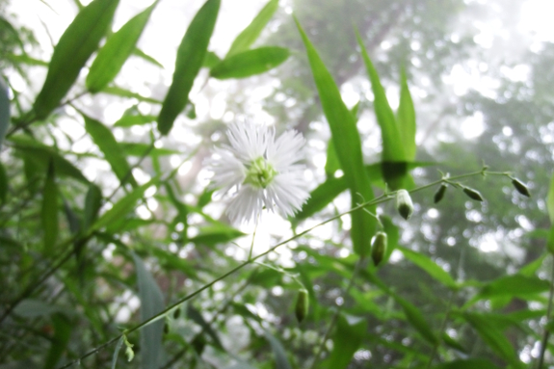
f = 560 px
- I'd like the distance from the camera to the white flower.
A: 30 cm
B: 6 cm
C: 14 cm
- C
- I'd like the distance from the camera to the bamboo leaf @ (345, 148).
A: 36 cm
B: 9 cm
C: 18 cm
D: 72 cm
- C
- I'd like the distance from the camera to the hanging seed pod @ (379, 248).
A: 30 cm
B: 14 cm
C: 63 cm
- B
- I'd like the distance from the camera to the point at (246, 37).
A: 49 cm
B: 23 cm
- B
